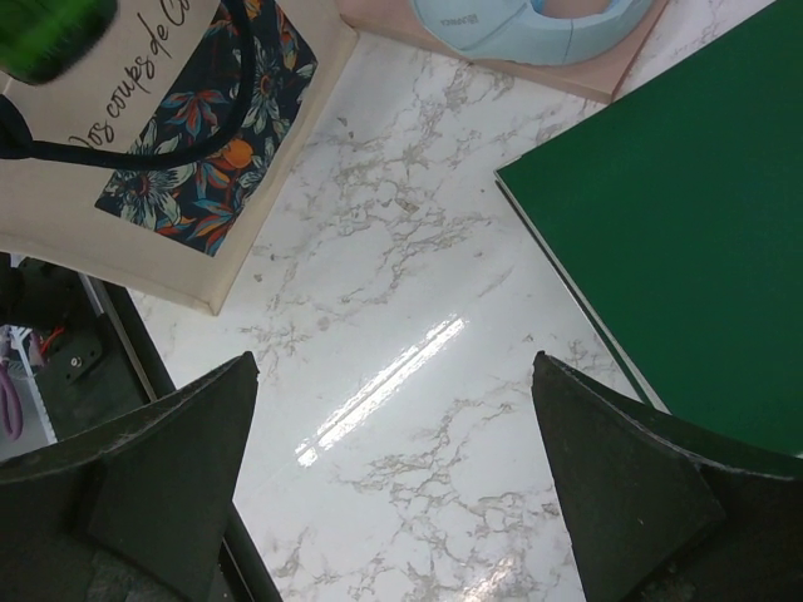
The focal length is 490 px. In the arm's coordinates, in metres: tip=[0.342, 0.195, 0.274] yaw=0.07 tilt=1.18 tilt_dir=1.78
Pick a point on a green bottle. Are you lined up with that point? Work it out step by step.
Green bottle: at (45, 34)
Spot straight below the gripper: (500, 417)
Offset right in the picture: about -0.130 m
Offset up in the picture: about 0.132 m
Picture right, in the arm's axes = (cos(yaw), sin(yaw)) = (cos(0.07), sin(0.07)) = (0.998, 0.070)
Picture up, in the arm's axes = (-sin(yaw), cos(yaw)) = (-0.070, 0.998)
Move = offset right * picture right + offset up * picture up = -0.130 * (0.998, 0.070) + 0.132 * (-0.070, 0.998) = (-0.139, 0.123) m
Goal = tip + move = (0.342, 0.195) + (-0.139, 0.123) = (0.203, 0.318) m
Length of the move = sqrt((-0.139)^2 + 0.123^2) = 0.186 m
Lined up (within 0.02 m)? 0.186 >= 0.02, so no
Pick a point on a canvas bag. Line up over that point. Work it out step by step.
Canvas bag: at (166, 232)
Spot straight below the gripper: (500, 417)
Offset right in the picture: about -0.277 m
Offset up in the picture: about 0.164 m
Picture right, in the arm's axes = (cos(yaw), sin(yaw)) = (cos(0.07), sin(0.07)) = (0.998, 0.070)
Picture up, in the arm's axes = (-sin(yaw), cos(yaw)) = (-0.070, 0.998)
Move = offset right * picture right + offset up * picture up = -0.277 * (0.998, 0.070) + 0.164 * (-0.070, 0.998) = (-0.288, 0.144) m
Goal = tip + move = (0.342, 0.195) + (-0.288, 0.144) = (0.054, 0.339) m
Length of the move = sqrt((-0.288)^2 + 0.144^2) = 0.322 m
Already lined up (within 0.02 m)? 0.322 >= 0.02, so no
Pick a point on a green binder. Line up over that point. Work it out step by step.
Green binder: at (661, 207)
Spot straight below the gripper: (500, 417)
Offset right in the picture: about 0.128 m
Offset up in the picture: about 0.140 m
Picture right, in the arm's axes = (cos(yaw), sin(yaw)) = (cos(0.07), sin(0.07)) = (0.998, 0.070)
Picture up, in the arm's axes = (-sin(yaw), cos(yaw)) = (-0.070, 0.998)
Move = offset right * picture right + offset up * picture up = 0.128 * (0.998, 0.070) + 0.140 * (-0.070, 0.998) = (0.118, 0.149) m
Goal = tip + move = (0.342, 0.195) + (0.118, 0.149) = (0.460, 0.344) m
Length of the move = sqrt(0.118^2 + 0.149^2) = 0.190 m
Already lined up (within 0.02 m)? 0.190 >= 0.02, so no
